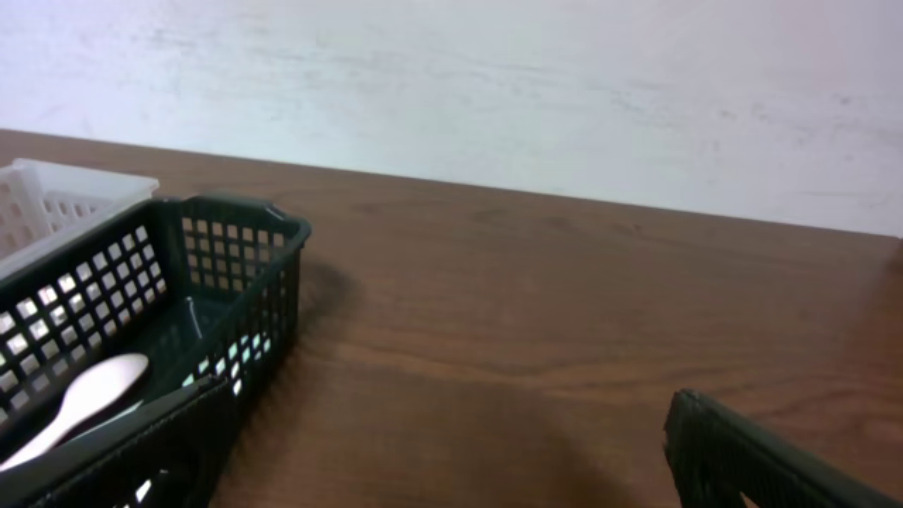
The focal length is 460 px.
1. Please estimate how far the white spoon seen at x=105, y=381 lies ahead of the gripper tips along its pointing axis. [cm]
approx. 14.9 centimetres
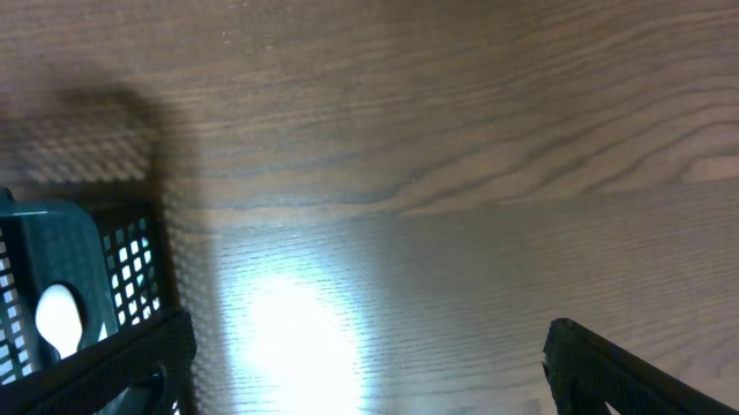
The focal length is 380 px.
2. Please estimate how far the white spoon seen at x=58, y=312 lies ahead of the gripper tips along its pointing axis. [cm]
approx. 15.7 centimetres
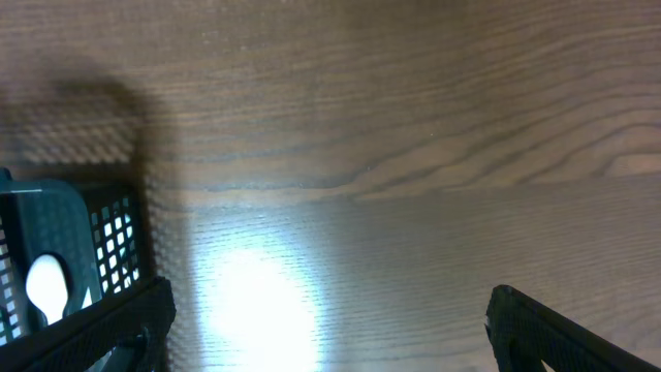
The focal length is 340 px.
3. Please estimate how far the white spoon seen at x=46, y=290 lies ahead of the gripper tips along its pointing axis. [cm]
approx. 15.3 centimetres
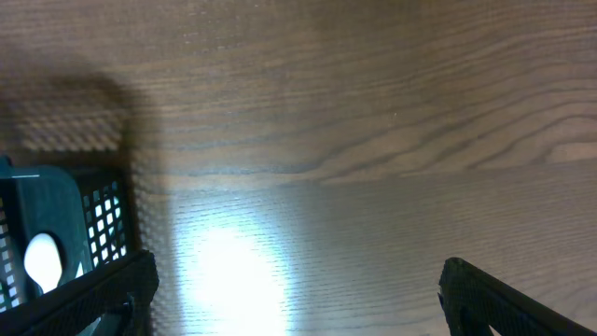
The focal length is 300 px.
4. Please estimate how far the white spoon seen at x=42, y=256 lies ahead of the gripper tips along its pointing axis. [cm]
approx. 15.5 centimetres
